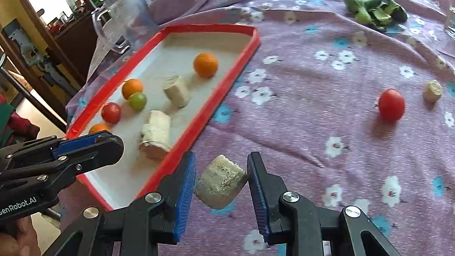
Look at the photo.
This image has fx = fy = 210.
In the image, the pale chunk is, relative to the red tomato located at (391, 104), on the left.
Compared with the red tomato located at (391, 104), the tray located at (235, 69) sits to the left in the photo.
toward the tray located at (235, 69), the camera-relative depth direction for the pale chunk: farther
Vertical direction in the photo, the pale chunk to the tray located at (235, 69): up.
